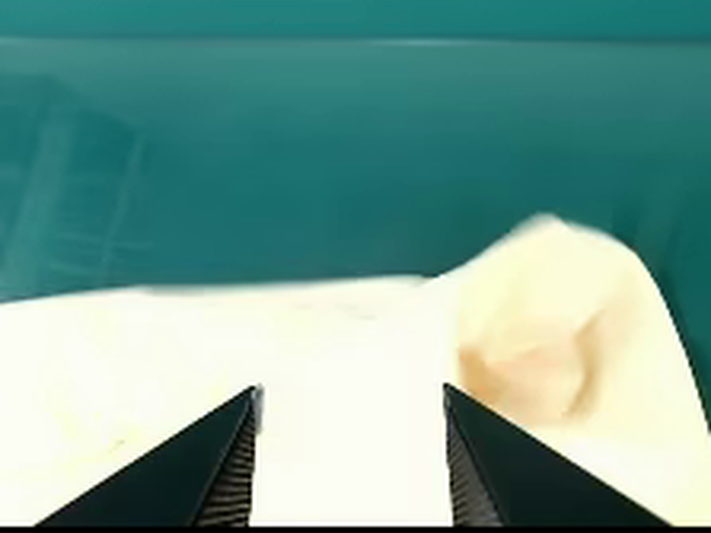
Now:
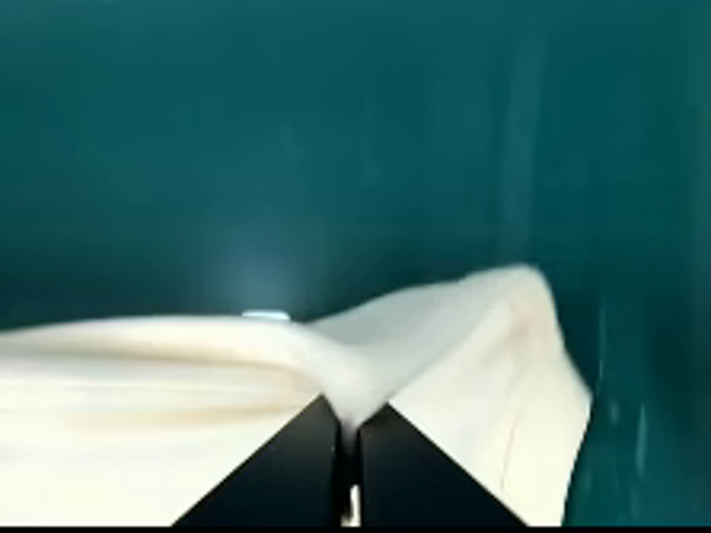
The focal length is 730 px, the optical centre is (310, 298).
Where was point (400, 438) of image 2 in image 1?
on the gripper
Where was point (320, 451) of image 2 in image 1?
on the gripper
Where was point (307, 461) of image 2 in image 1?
on the gripper
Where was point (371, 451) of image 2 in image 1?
on the gripper
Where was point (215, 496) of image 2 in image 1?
on the gripper
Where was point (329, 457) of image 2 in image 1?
on the gripper
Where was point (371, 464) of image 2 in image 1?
on the gripper
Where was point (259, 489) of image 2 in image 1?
on the gripper
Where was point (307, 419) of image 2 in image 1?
on the gripper
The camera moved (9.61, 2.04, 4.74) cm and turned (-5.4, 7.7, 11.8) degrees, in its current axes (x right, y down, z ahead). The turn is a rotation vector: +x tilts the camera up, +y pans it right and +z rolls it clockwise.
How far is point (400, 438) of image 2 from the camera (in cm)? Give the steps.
In image 1: it moves with the camera, so can't triangulate
Estimated depth ≈ 13.4 cm
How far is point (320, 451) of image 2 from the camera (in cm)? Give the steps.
In image 1: it moves with the camera, so can't triangulate
Estimated depth ≈ 12.9 cm
